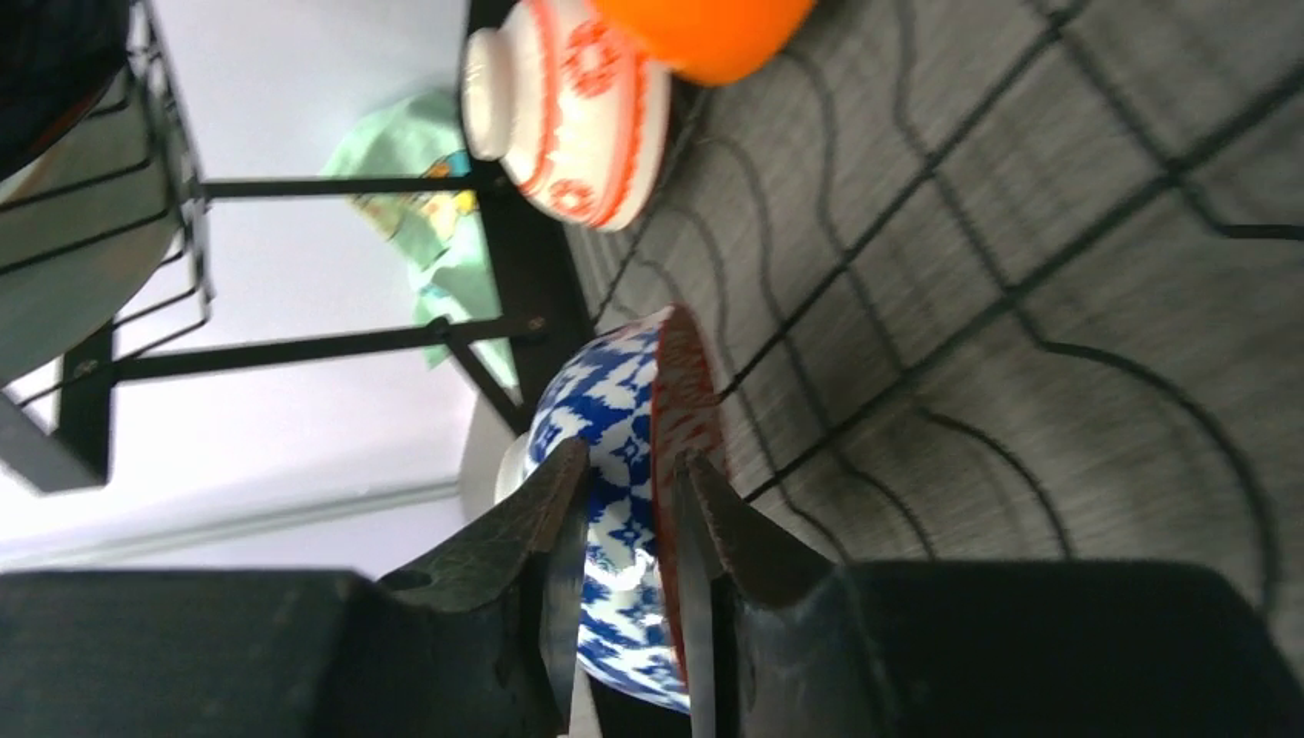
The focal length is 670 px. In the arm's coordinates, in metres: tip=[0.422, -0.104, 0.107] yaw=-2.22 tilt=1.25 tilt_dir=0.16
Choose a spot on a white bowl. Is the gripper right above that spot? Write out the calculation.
White bowl: at (563, 88)
Spot straight below the gripper: (914, 420)
Offset right in the image ≈ -0.116 m
Offset up in the image ≈ 0.108 m
Image right, in the arm's axes = (cos(yaw), sin(yaw)) = (cos(-2.22), sin(-2.22)) = (-0.605, -0.797)
Image up, in the arm's axes = (-sin(yaw), cos(yaw)) = (0.797, -0.605)
Move = offset right * image right + offset up * image up = -0.116 * (-0.605, -0.797) + 0.108 * (0.797, -0.605) = (0.156, 0.027) m
Target = tip + move = (0.422, -0.104) + (0.156, 0.027) = (0.578, -0.077) m
Distance to move = sqrt(0.156^2 + 0.027^2) = 0.158 m
Lined up (within 0.02 m)? 0.158 >= 0.02, so no
